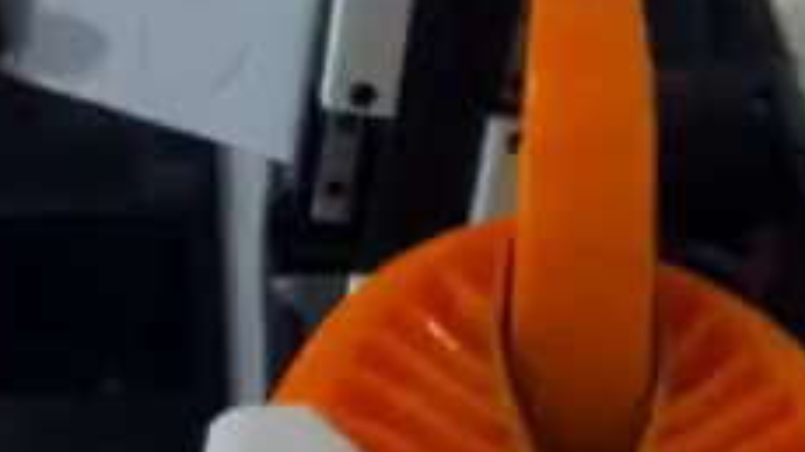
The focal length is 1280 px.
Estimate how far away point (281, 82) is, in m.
0.36
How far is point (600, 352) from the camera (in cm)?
17.4
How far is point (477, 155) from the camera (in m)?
0.35
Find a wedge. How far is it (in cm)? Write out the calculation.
Position in the image: (589, 222)
Opposite edges: (512, 229), (656, 229)
Size in pixels = 656 - 512 = 144 px
Actual size ≈ 2.0 cm
Distance = focal length * actual size / size in pixels = 1280 * 2.0 / 144 = 17.8 cm
